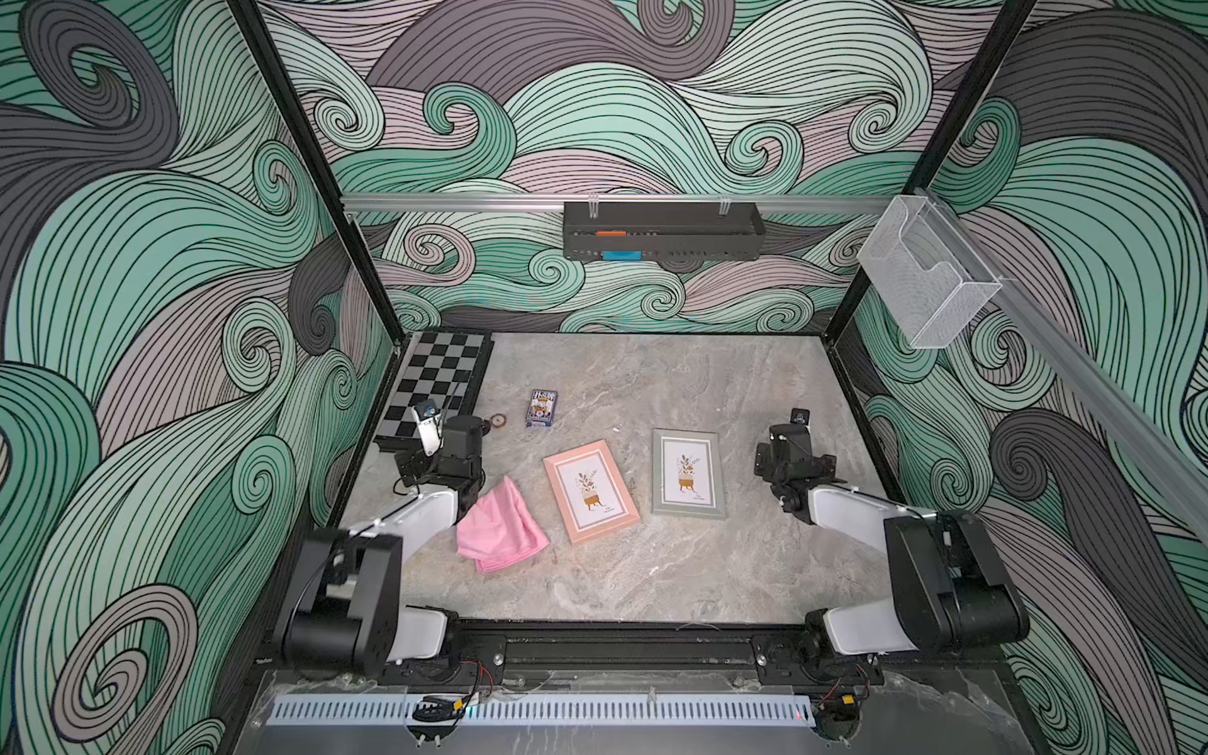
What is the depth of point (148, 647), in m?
0.576
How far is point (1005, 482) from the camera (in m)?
0.759
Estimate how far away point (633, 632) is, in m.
0.779
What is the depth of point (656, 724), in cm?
70.0
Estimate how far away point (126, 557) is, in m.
0.547
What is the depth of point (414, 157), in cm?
91.4
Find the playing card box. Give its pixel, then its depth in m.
(540, 413), 1.051 m
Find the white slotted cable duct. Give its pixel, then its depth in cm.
(362, 715), 70.4 cm
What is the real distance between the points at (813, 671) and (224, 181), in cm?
114.8
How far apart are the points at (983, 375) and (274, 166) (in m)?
1.299
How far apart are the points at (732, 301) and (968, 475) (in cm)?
61.7
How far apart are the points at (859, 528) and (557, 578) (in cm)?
51.6
